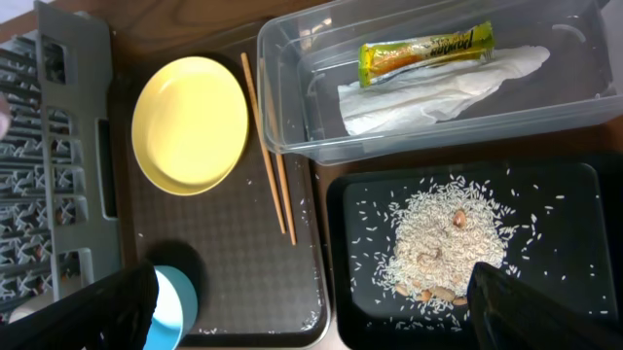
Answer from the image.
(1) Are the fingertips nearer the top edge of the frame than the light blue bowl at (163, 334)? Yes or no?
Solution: yes
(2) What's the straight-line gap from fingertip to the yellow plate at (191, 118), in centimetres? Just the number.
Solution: 39.7
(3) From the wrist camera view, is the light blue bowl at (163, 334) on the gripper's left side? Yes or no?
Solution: yes
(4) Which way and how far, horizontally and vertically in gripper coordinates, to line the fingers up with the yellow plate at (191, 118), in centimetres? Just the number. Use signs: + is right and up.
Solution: (-16.6, -4.1)
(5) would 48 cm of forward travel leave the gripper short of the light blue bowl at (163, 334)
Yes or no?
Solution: no
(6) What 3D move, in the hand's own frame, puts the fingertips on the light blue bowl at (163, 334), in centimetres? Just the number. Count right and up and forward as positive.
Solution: (-19.9, -30.5, 22.2)
